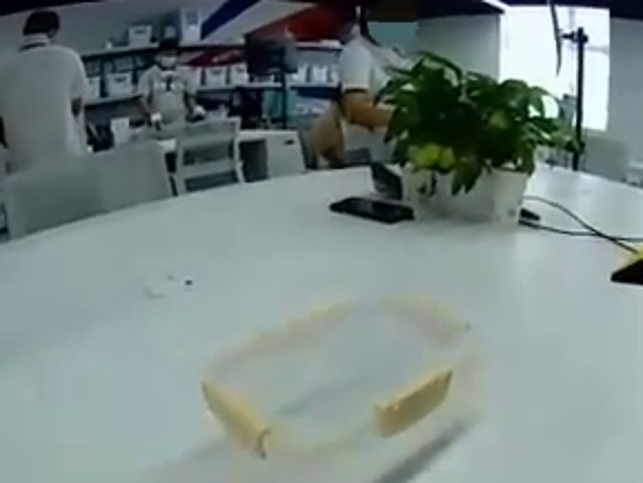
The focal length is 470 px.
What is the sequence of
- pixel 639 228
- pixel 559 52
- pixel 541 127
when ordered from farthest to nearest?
pixel 559 52
pixel 639 228
pixel 541 127

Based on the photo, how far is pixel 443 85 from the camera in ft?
2.80

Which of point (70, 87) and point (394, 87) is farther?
point (70, 87)

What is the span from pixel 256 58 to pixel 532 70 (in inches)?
136.48

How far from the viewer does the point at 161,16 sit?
541.5cm

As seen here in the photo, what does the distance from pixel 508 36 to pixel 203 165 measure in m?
4.75

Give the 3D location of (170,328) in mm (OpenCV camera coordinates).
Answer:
(-163, 88, 481)

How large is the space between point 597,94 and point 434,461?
5.97 metres

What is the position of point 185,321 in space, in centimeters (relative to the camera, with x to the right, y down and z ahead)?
(-14.9, 8.4, 49.8)

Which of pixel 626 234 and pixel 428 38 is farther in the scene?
pixel 428 38

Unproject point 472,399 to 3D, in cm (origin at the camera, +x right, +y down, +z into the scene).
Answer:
(12.3, 12.5, 35.2)

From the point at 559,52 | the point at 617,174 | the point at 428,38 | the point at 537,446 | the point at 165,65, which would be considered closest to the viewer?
the point at 537,446

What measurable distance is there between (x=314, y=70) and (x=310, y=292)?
20.090ft

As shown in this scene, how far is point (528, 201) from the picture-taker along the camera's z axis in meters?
1.11

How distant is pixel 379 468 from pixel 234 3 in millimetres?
6552

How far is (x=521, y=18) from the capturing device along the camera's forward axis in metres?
5.57

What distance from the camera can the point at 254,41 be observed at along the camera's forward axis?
463.8 cm

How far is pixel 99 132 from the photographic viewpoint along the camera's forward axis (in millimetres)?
5133

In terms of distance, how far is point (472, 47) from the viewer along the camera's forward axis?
20.169 feet

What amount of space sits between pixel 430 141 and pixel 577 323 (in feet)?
1.59

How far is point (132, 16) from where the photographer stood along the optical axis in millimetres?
5239

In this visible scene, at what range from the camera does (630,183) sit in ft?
9.43
